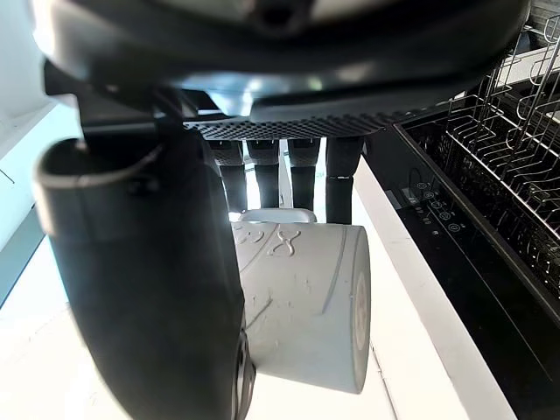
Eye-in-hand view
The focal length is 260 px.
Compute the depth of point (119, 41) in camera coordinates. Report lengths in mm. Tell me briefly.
The camera sees point (119, 41) at a depth of 42 millimetres.
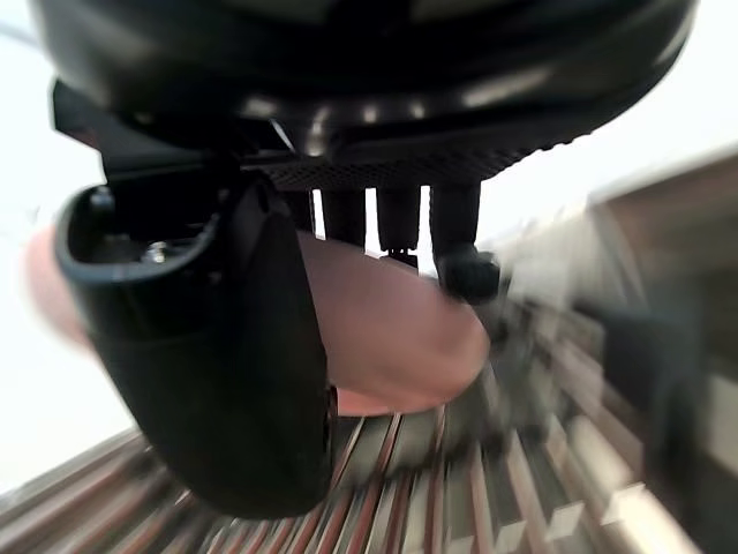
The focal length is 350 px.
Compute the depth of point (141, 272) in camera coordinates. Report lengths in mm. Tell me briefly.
The camera sees point (141, 272) at a depth of 42 millimetres.
